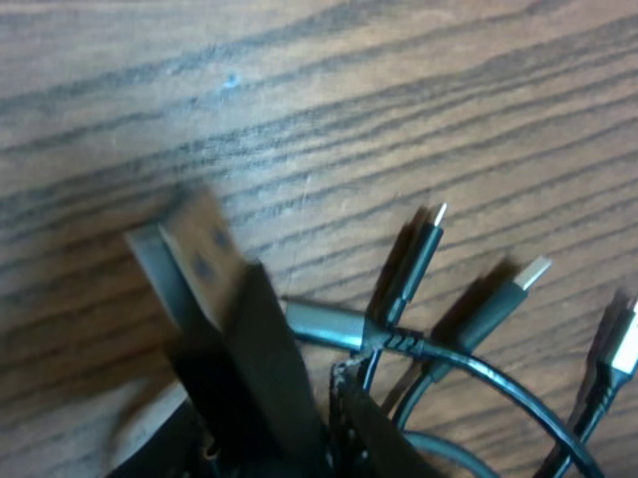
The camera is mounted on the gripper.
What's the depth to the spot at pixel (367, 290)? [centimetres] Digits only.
12.7
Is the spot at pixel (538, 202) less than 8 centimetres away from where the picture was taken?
nope
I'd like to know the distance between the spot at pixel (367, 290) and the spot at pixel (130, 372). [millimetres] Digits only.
68
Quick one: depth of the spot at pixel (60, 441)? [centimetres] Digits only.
10.0
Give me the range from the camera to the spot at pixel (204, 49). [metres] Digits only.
0.107
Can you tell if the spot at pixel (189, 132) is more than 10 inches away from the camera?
nope
